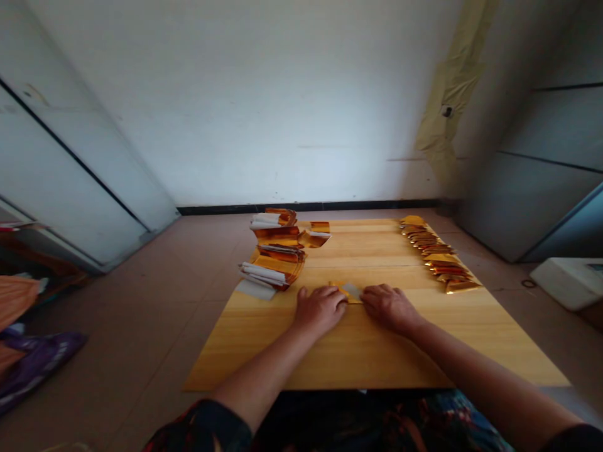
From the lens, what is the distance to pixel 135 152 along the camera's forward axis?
1530 millimetres

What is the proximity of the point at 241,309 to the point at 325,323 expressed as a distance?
0.678 feet

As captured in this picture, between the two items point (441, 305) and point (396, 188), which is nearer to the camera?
point (441, 305)

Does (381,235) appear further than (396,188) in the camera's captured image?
No

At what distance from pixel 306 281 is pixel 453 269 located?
0.388m

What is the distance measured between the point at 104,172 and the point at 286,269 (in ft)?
5.029

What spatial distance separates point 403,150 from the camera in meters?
1.374

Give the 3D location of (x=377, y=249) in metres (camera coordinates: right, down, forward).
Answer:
(0.234, 0.095, 0.579)

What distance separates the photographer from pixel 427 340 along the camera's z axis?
0.285 meters

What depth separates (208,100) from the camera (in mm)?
1244

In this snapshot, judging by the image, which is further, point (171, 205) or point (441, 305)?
point (171, 205)

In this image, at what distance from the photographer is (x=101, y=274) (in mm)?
1460

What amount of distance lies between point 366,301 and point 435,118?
5.075ft

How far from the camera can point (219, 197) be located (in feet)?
5.987

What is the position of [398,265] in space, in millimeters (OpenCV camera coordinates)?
(266, 142, 511)

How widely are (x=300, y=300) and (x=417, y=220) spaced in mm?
553

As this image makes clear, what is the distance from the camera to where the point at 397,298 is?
36.7cm

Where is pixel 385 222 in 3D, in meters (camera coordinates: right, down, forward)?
(0.327, -0.018, 0.724)

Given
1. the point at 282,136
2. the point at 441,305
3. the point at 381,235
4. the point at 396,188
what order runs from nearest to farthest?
the point at 441,305 → the point at 381,235 → the point at 282,136 → the point at 396,188

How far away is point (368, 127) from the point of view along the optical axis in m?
1.253

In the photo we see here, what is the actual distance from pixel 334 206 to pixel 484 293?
1.649 meters

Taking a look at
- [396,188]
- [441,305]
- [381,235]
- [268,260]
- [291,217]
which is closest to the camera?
[441,305]

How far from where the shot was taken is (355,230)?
27.54 inches
